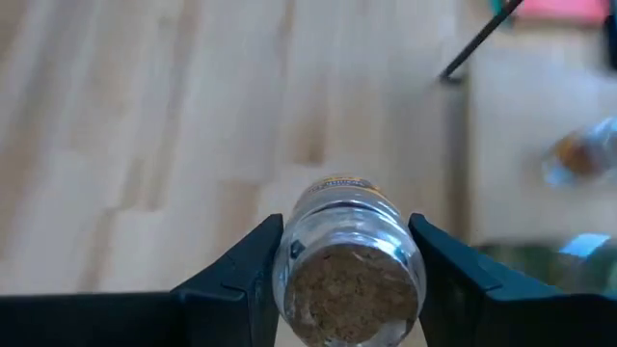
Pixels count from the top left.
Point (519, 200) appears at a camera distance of 24.6 centimetres.
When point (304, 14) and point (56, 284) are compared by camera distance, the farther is point (304, 14).
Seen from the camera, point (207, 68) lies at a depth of 28.7 centimetres.
